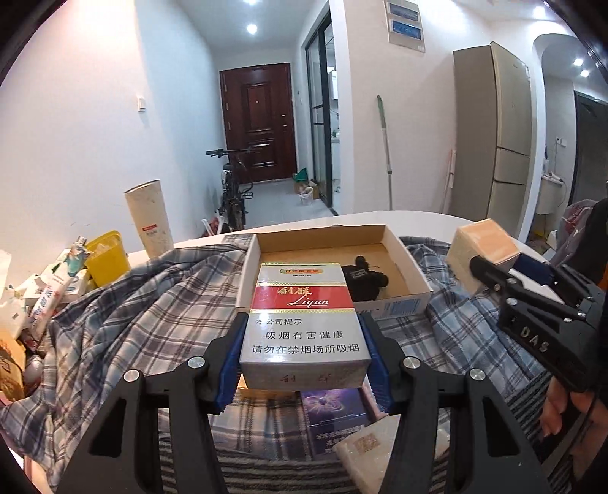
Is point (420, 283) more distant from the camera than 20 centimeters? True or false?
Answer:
True.
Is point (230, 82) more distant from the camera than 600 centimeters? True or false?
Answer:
False.
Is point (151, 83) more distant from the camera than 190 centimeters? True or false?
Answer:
False.
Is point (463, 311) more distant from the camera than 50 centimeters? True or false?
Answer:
False.
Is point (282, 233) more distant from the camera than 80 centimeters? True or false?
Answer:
False.
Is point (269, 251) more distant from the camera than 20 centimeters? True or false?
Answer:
True.
